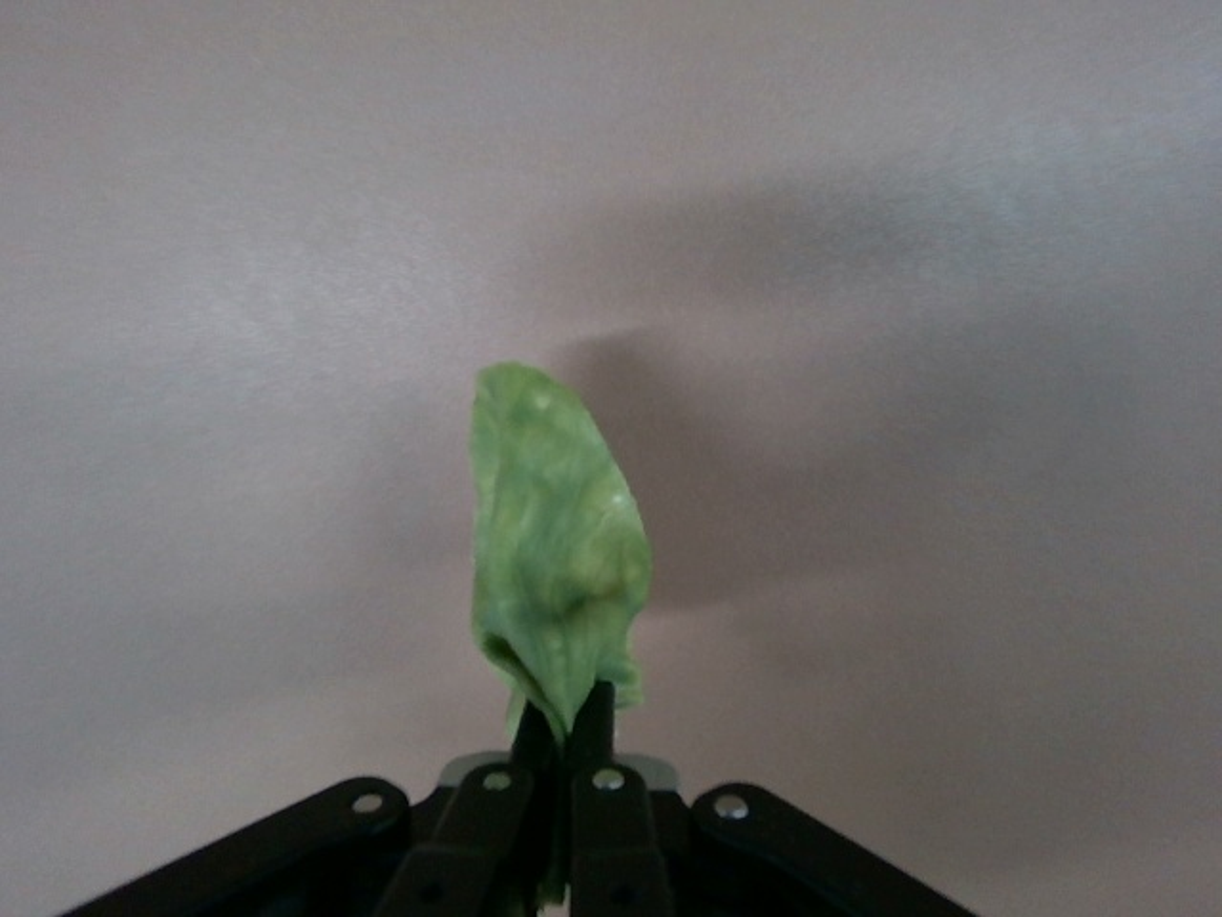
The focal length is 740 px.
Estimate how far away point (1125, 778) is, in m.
0.276
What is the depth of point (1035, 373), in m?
0.243
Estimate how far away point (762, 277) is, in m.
0.233
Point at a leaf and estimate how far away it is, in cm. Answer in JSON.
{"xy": [558, 574], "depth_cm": 15.8}
